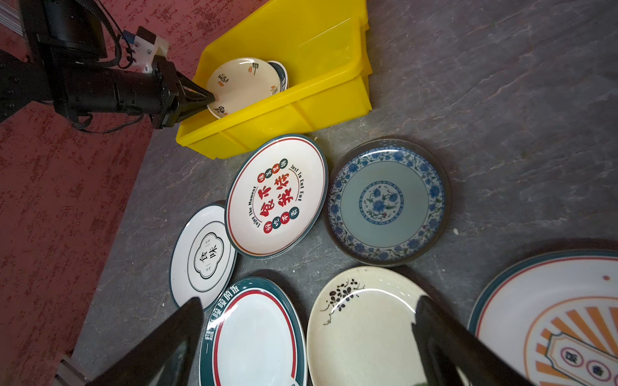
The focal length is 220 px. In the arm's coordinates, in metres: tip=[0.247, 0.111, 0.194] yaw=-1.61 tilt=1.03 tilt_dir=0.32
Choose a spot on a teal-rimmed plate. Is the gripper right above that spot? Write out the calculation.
Teal-rimmed plate: at (252, 351)
Where the gripper would land: (388, 305)
Offset right in the image ≈ -0.188 m
Offset up in the image ≈ -0.051 m
Image right, in the arm's axes = (cos(yaw), sin(yaw)) = (cos(-1.61), sin(-1.61)) = (-0.039, -0.999)
Image up, in the arm's axes = (-sin(yaw), cos(yaw)) = (0.999, -0.039)
Move = offset right × image right + offset up × image up = -0.188 × (-0.039, -0.999) + (-0.051) × (0.999, -0.039) = (-0.044, 0.190) m
New position = tip + move = (0.247, 0.111) + (-0.044, 0.190) = (0.203, 0.301) m
Length of the move = √((-0.044)² + 0.190²) = 0.195 m
Lined up (within 0.02 m)? 0.195 ≥ 0.02, so no
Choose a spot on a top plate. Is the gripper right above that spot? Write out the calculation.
Top plate: at (277, 190)
Where the gripper would land: (388, 305)
Offset right in the image ≈ -0.148 m
Offset up in the image ≈ 0.161 m
Image right, in the arm's axes = (cos(yaw), sin(yaw)) = (cos(-1.61), sin(-1.61)) = (-0.039, -0.999)
Image up, in the arm's axes = (-sin(yaw), cos(yaw)) = (0.999, -0.039)
Move = offset right × image right + offset up × image up = -0.148 × (-0.039, -0.999) + 0.161 × (0.999, -0.039) = (0.167, 0.142) m
New position = tip + move = (0.247, 0.111) + (0.167, 0.142) = (0.414, 0.253) m
Length of the move = √(0.167² + 0.142²) = 0.219 m
Lined up (within 0.02 m)? 0.219 ≥ 0.02, so no
